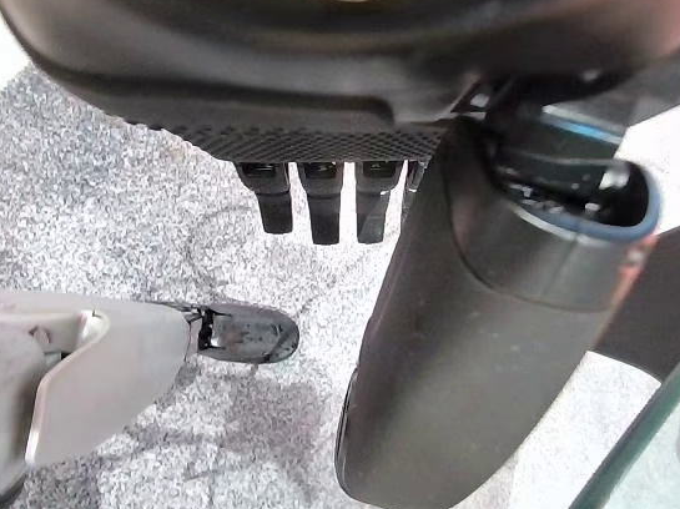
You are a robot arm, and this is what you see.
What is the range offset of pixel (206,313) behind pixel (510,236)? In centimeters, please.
38.4 centimetres.
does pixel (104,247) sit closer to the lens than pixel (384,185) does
Nope.
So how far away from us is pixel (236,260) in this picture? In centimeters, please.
48.5 centimetres.
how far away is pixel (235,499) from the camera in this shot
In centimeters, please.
43.3 centimetres.
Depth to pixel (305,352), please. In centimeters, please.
48.2 centimetres.
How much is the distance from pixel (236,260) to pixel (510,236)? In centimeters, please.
46.4 centimetres.
